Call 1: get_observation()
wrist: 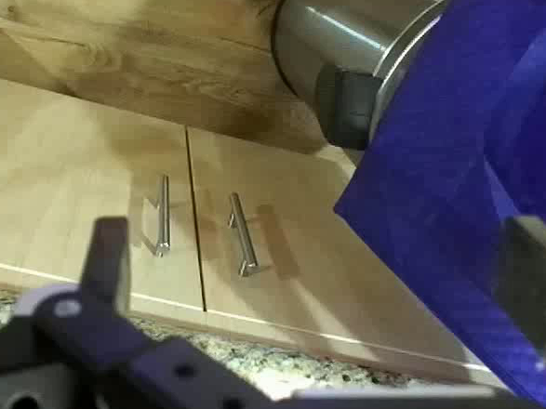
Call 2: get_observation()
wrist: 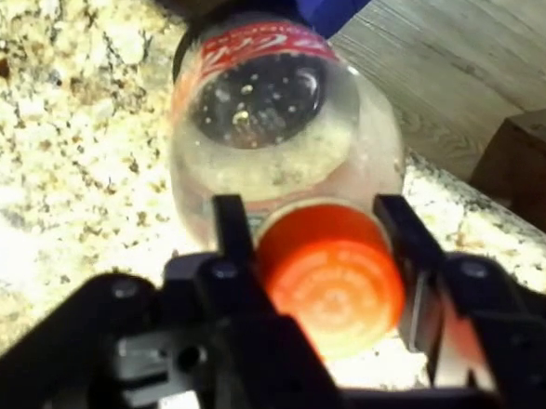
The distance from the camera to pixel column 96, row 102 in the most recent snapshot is 34.9 centimetres.
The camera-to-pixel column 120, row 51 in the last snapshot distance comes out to 34.3 centimetres.
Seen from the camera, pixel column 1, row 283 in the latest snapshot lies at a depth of 37.4 centimetres.
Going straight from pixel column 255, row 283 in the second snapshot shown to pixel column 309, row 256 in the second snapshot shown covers 1.9 centimetres.
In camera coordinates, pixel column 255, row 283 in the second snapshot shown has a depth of 12.6 centimetres.
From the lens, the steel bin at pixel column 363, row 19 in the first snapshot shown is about 81.6 centimetres away.
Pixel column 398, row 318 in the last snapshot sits 15.0 centimetres from the camera.
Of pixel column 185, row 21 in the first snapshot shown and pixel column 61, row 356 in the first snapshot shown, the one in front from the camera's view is pixel column 61, row 356 in the first snapshot shown.
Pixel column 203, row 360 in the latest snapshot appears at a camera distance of 12.2 centimetres.
